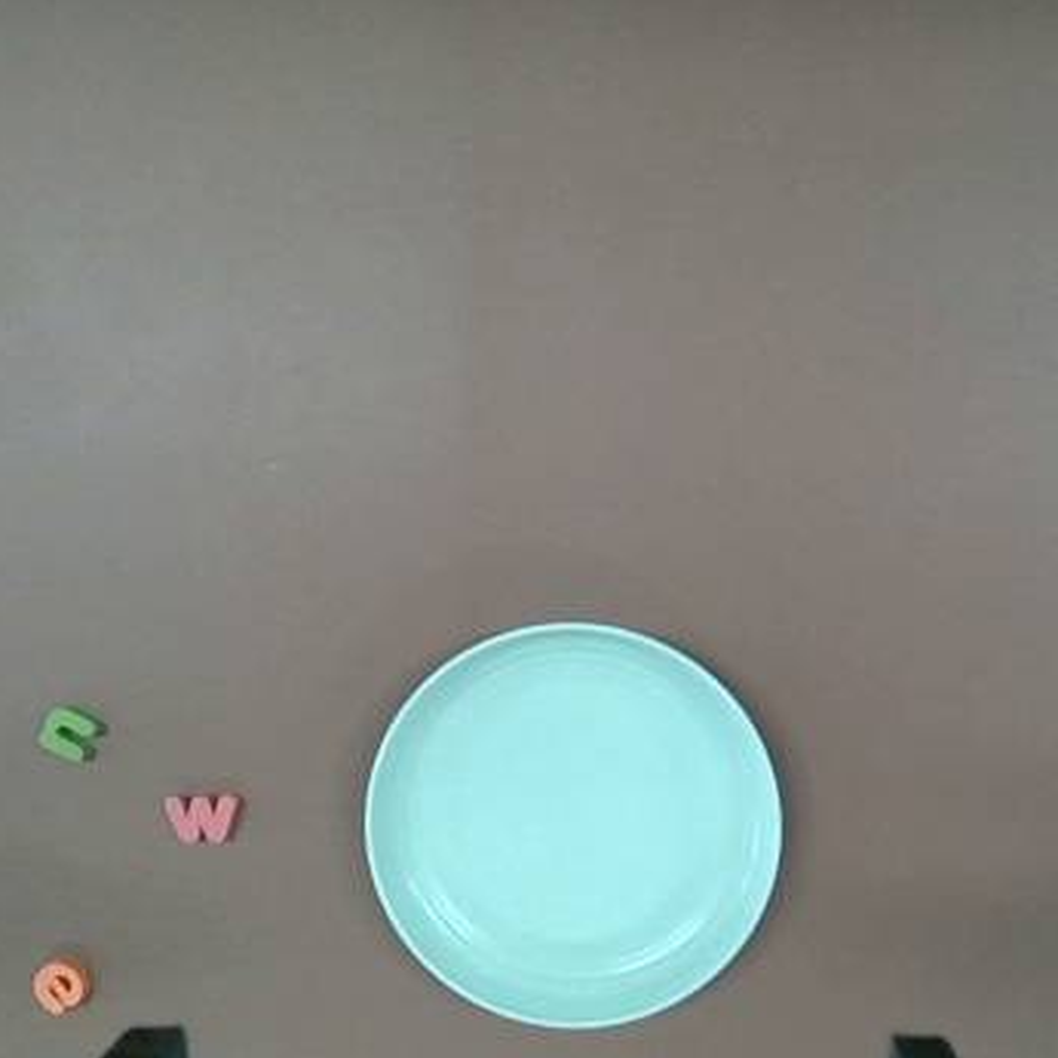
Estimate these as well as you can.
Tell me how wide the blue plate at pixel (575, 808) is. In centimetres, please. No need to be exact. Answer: Roughly 20 centimetres
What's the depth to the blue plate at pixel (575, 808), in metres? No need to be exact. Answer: Roughly 0.58 metres
